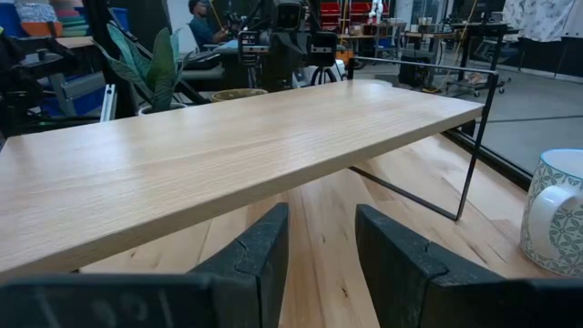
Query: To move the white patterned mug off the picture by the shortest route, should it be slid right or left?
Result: Right
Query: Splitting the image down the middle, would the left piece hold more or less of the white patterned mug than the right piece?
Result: Less
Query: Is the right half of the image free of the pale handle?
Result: No
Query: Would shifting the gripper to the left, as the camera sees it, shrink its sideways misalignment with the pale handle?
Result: No
